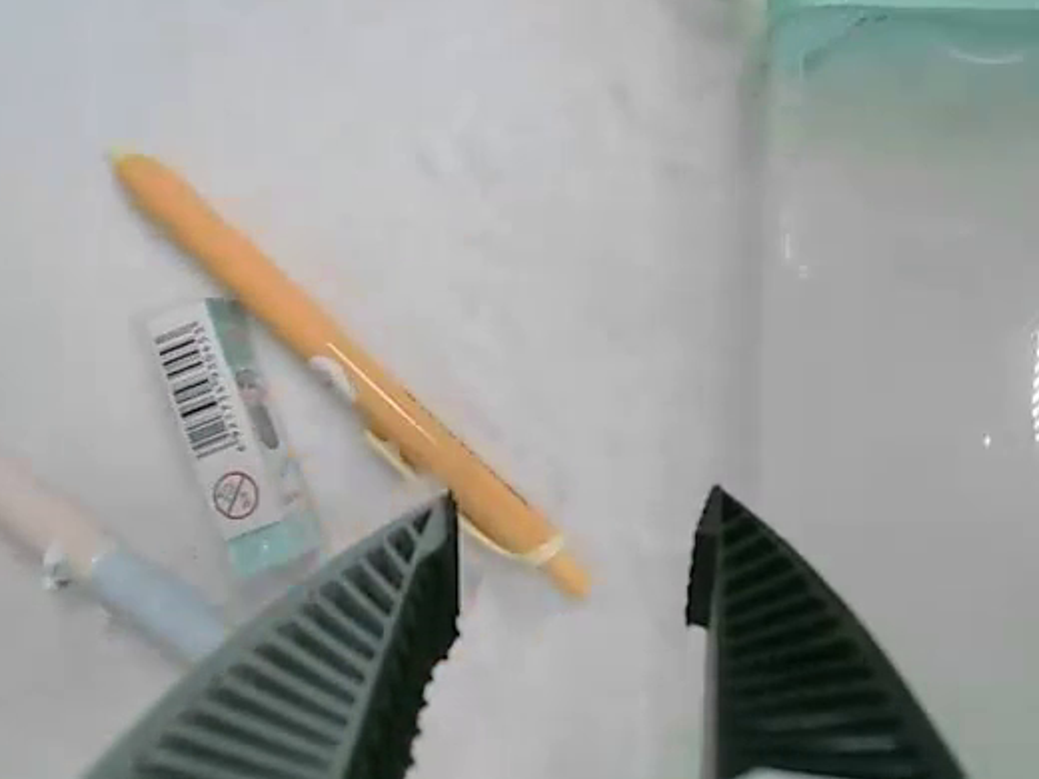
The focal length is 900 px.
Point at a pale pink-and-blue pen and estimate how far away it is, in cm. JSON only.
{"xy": [22, 502], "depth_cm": 21.2}
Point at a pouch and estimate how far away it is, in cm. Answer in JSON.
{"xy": [954, 282], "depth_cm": 18.2}
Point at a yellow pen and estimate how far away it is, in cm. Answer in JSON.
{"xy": [342, 374], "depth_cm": 20.0}
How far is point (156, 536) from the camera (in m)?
0.211
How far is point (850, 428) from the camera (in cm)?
18.6
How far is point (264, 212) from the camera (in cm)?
20.4
